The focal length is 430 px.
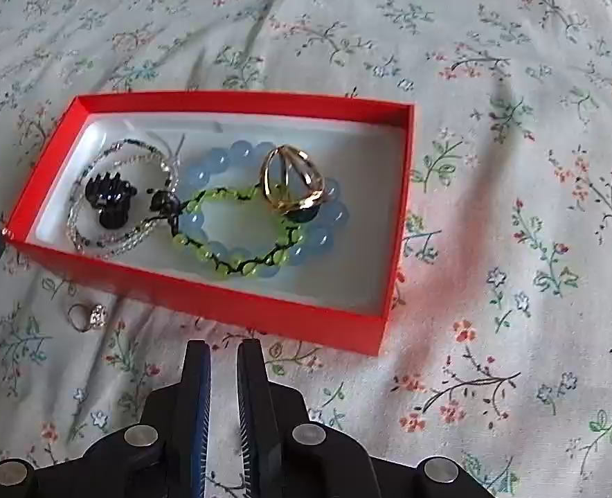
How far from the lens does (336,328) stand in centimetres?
15.2

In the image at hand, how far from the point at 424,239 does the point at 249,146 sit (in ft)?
0.311

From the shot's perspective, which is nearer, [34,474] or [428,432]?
[34,474]

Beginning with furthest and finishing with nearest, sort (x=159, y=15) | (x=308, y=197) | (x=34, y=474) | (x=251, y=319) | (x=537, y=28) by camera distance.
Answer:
1. (x=159, y=15)
2. (x=537, y=28)
3. (x=251, y=319)
4. (x=308, y=197)
5. (x=34, y=474)

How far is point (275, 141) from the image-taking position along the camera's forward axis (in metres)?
0.189

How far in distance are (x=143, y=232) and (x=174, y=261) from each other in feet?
0.058

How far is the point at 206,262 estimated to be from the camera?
16.2 centimetres

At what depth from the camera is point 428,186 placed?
21.5 centimetres

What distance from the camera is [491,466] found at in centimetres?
15.8

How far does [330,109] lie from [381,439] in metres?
0.142

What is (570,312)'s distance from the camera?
0.182 meters

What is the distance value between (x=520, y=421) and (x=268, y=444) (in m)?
0.144

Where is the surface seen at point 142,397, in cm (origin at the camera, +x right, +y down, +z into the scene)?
(-7.4, 7.0, 18.1)

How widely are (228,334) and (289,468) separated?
122 millimetres

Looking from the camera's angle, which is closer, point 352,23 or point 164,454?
point 164,454

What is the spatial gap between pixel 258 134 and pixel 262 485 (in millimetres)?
156

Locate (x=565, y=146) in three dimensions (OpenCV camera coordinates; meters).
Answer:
(0.158, -0.058, 0.216)

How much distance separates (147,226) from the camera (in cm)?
16.6

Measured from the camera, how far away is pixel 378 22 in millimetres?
282

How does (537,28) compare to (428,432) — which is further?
(537,28)

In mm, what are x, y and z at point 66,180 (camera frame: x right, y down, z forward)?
(-124, -36, 196)

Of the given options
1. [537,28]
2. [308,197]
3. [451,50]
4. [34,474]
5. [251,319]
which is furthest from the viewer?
[537,28]

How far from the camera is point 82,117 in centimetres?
20.5
